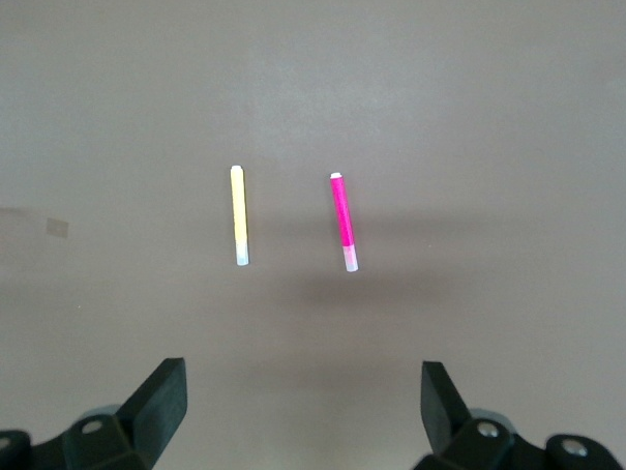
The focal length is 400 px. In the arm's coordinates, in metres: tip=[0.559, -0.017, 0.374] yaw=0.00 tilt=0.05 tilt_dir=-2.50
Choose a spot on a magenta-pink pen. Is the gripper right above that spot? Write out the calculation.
Magenta-pink pen: pixel (336, 179)
Going straight down, the gripper lands at: (333, 226)
Offset right in the picture ~ 0.006 m
Offset up in the picture ~ 0.063 m
Picture right, in the arm's axes = (cos(yaw), sin(yaw)) = (cos(0.00), sin(0.00)) = (1.000, 0.000)
Picture up, in the arm's axes = (-sin(yaw), cos(yaw)) = (0.000, 1.000)
Move = offset right * picture right + offset up * picture up = 0.006 * (1.000, 0.000) + 0.063 * (0.000, 1.000) = (0.006, 0.063) m
Goal = tip + move = (0.559, -0.017) + (0.006, 0.063) = (0.565, 0.046) m
Distance to move = sqrt(0.006**2 + 0.063**2) = 0.063 m
Lined up (within 0.02 m)? 0.063 >= 0.02, so no
